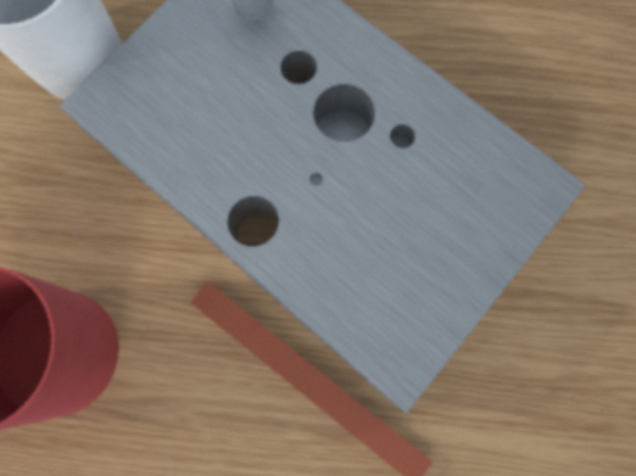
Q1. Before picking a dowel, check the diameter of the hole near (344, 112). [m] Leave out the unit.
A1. 0.029

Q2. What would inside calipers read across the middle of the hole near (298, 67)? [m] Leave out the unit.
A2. 0.018

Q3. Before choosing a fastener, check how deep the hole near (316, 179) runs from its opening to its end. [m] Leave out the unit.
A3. 0.006

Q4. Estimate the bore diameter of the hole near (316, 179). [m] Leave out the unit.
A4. 0.006

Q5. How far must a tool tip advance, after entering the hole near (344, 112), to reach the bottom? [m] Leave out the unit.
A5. 0.034

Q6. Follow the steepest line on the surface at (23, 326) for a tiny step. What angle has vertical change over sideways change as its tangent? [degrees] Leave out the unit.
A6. 0

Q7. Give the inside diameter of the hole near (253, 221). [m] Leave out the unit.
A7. 0.024

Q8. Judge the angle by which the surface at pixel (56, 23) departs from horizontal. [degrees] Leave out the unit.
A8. 90

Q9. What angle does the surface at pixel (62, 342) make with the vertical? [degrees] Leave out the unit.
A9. 1

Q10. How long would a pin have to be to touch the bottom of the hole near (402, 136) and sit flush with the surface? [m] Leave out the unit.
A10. 0.017

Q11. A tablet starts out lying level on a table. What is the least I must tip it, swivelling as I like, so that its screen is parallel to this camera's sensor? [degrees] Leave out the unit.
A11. 11

